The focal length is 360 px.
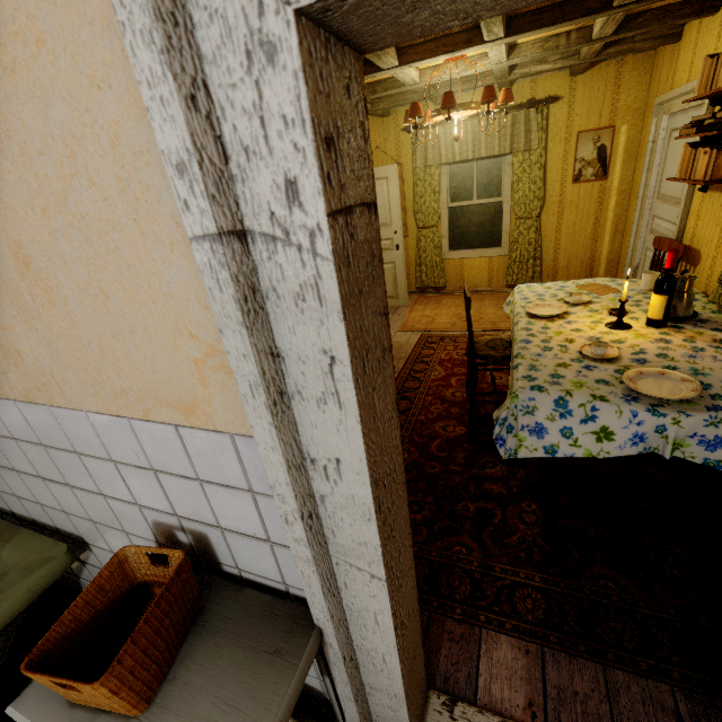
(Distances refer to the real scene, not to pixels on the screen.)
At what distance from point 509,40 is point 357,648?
405cm

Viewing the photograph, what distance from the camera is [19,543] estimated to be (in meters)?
1.51

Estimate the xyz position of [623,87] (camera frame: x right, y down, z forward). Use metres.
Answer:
(3.29, -3.43, 4.53)

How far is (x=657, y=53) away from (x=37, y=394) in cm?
661

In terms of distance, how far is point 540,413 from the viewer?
1849 millimetres

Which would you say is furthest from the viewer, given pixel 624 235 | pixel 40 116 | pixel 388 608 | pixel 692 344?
pixel 624 235

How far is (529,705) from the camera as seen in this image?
1435 millimetres

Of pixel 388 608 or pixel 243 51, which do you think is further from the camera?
pixel 388 608

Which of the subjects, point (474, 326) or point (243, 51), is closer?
point (243, 51)

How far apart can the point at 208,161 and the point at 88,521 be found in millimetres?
1549

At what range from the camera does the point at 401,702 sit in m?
1.14

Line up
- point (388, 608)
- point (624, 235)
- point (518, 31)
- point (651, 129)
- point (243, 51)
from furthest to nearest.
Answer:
1. point (624, 235)
2. point (651, 129)
3. point (518, 31)
4. point (388, 608)
5. point (243, 51)

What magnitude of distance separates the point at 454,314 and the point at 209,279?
514cm

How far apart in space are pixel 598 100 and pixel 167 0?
6118 millimetres

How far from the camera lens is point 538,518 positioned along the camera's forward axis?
216 cm

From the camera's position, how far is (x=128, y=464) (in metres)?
1.08

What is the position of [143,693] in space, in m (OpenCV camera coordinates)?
(-0.52, 0.79, 0.86)

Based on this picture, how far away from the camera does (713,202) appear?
2.88m

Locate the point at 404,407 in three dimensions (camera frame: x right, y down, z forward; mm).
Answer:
(408, 439, 3389)

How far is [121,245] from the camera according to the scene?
2.23ft

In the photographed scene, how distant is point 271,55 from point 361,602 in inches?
44.7

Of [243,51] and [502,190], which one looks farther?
[502,190]

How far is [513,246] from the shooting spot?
5.68 metres
